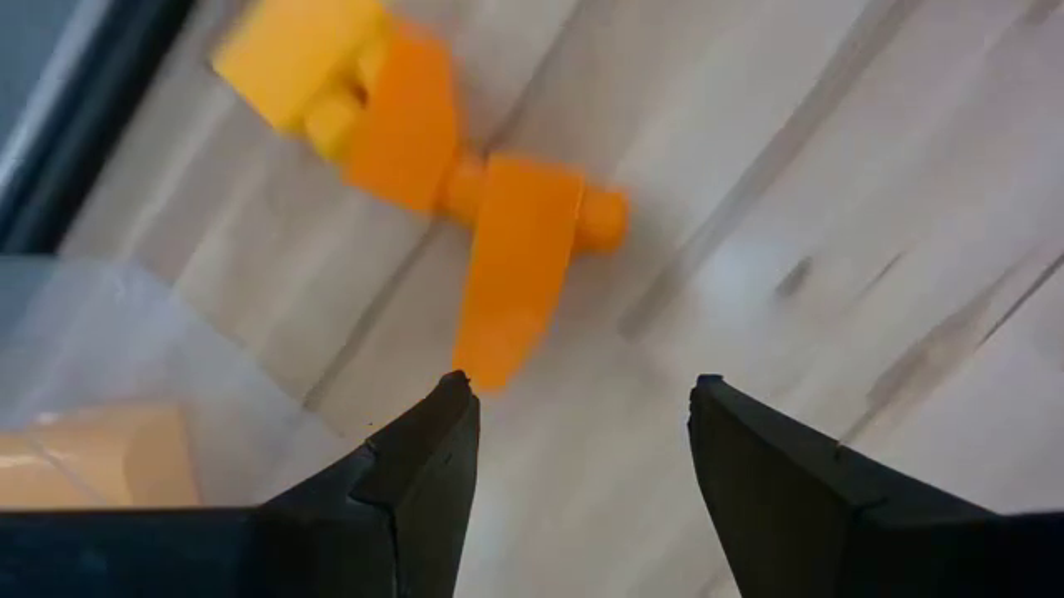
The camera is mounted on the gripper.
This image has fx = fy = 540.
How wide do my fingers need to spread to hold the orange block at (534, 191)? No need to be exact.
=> 37 mm
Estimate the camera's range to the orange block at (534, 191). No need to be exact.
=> 205 mm
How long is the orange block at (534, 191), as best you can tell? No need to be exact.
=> 90 mm
